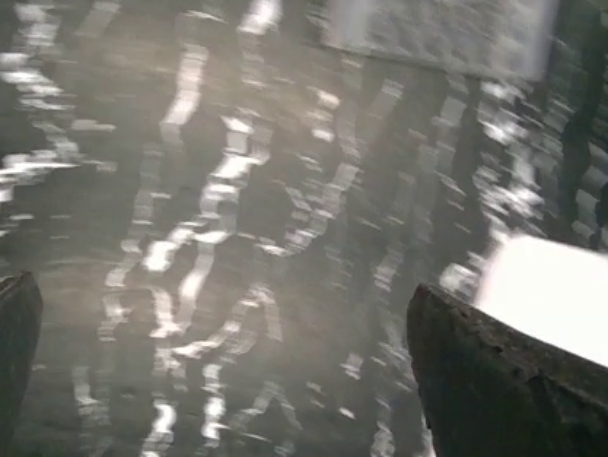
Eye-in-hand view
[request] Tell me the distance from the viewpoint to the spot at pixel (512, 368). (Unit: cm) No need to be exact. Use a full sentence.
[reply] The distance between the lens and the spot at pixel (512, 368) is 10cm.
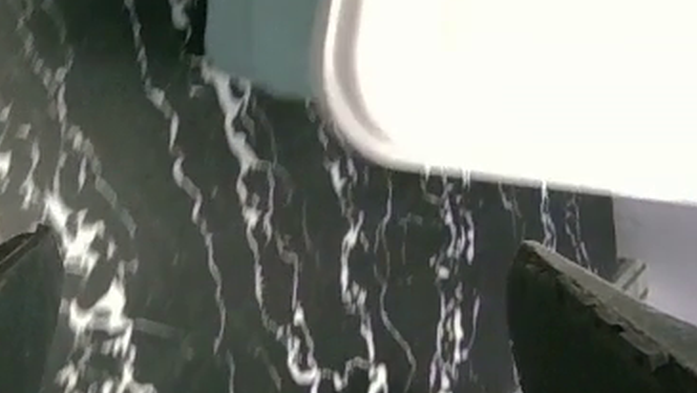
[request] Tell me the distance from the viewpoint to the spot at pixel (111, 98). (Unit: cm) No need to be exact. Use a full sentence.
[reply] The distance between the lens and the spot at pixel (111, 98) is 34cm.
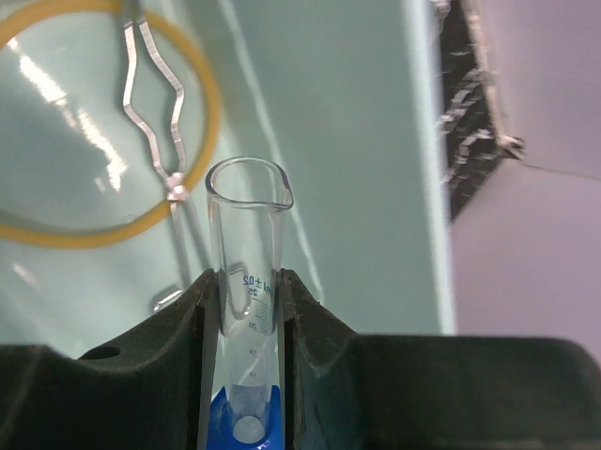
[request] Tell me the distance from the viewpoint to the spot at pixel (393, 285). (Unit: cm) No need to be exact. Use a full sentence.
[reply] The distance between the lens and the spot at pixel (393, 285) is 23cm.
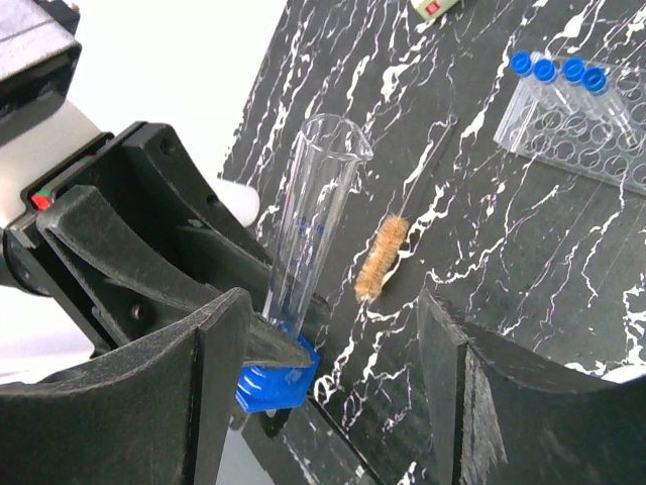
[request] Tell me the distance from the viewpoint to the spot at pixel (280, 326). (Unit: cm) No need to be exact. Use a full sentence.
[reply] The distance between the lens and the spot at pixel (280, 326) is 20cm.
